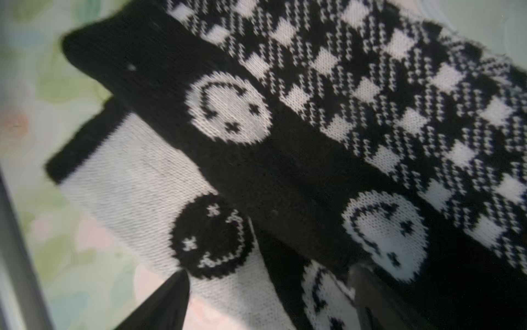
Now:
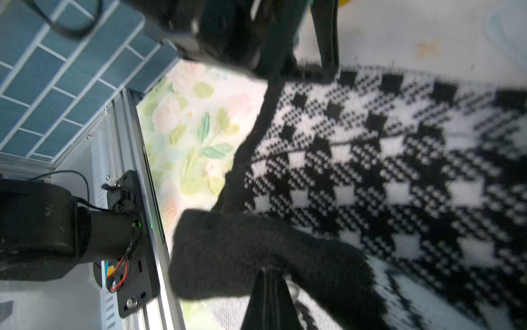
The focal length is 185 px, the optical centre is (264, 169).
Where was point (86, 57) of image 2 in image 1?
out of view
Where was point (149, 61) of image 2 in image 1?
out of view
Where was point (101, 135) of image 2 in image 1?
out of view
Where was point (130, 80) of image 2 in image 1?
out of view
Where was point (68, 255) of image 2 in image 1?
moved
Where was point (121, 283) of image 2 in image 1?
out of view
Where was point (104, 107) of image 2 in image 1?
out of view
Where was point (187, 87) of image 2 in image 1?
out of view
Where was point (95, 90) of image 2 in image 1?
out of view
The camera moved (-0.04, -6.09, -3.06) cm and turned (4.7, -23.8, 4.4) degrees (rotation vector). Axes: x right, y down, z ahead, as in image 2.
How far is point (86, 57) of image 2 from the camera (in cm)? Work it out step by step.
In image 1: out of view, so can't triangulate
Estimated depth ≈ 34.3 cm
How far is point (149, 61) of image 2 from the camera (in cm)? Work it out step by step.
In image 1: out of view, so can't triangulate
Estimated depth ≈ 39.4 cm
